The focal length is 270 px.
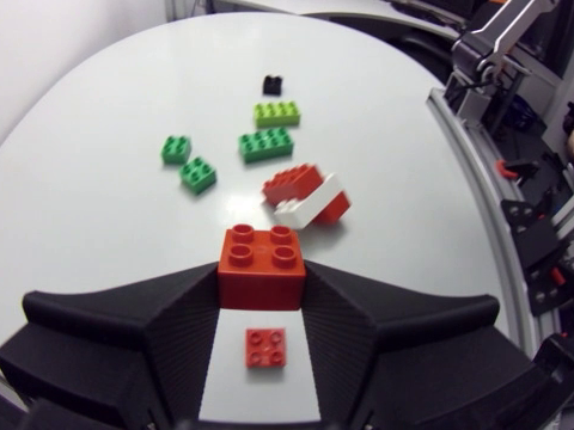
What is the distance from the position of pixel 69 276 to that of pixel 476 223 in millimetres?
498

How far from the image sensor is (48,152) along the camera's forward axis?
1.008 feet

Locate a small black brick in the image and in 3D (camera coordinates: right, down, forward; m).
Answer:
(272, 84), at (-0.021, -0.210, 0.402)

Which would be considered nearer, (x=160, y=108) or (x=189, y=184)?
(x=189, y=184)

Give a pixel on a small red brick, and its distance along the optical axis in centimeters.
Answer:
[266, 348], 19.4 centimeters

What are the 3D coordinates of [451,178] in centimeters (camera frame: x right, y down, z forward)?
(24.5, -4.8, 34.7)

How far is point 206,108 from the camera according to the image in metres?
0.383

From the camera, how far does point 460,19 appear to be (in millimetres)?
1473

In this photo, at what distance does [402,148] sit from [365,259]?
7.81 inches

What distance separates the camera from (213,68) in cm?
46.0

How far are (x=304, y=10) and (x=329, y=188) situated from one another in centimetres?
92.5

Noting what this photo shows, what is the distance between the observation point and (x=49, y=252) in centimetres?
22.3

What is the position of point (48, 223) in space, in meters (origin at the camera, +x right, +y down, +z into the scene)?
(-0.295, 0.018, 0.242)

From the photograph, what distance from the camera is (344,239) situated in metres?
0.278

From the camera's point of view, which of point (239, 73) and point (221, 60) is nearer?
point (239, 73)

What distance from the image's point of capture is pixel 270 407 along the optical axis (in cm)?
18.2

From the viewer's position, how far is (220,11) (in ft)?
3.489

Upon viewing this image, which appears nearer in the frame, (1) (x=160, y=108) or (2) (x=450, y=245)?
(2) (x=450, y=245)

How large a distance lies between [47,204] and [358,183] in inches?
16.12
